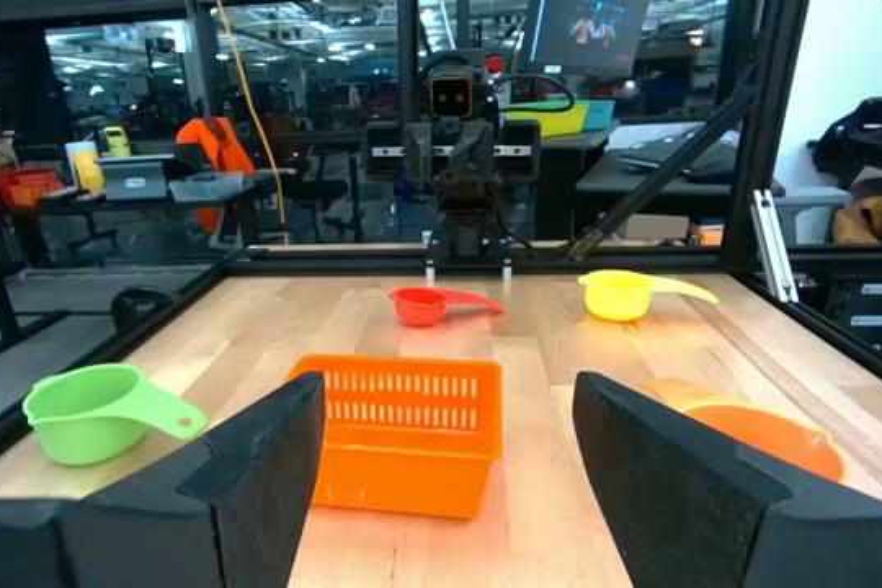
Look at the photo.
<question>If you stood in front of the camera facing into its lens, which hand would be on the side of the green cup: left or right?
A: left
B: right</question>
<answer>B</answer>
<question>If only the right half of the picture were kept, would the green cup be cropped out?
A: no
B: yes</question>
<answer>B</answer>
